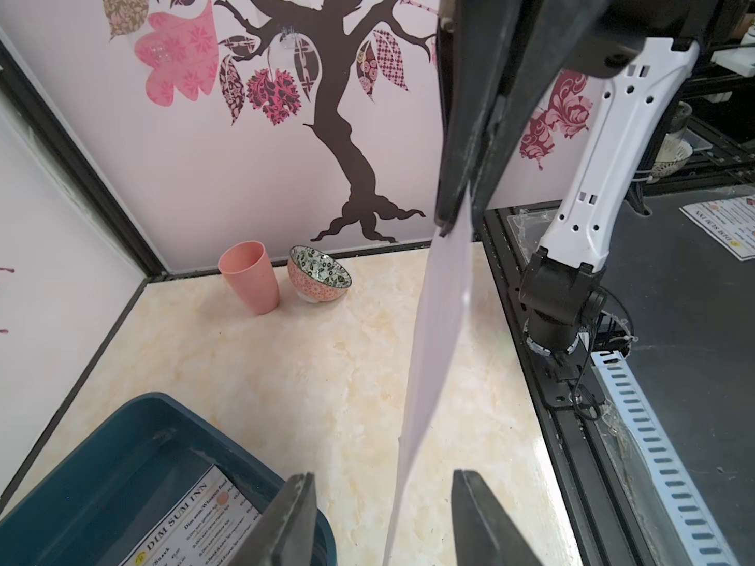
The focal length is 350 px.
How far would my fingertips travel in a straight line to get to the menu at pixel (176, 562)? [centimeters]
Looks like 42.5cm.

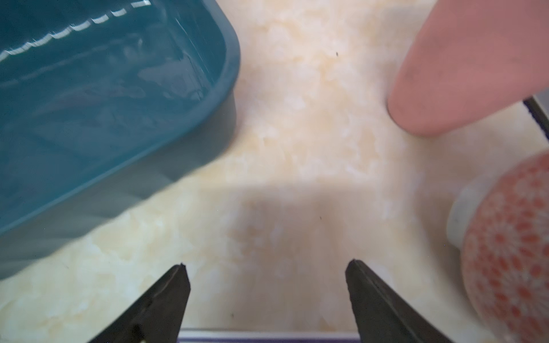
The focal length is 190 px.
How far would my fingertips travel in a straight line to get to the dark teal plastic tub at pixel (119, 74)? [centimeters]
Looks like 23.1cm.

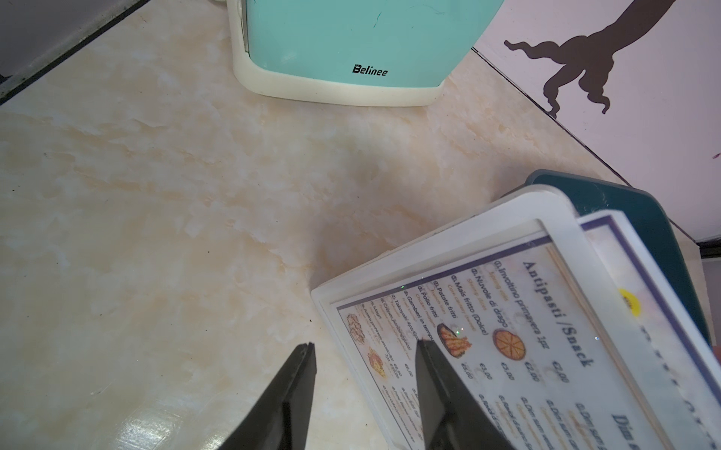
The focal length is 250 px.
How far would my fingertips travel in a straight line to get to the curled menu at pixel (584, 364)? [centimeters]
Looks like 9.6cm.

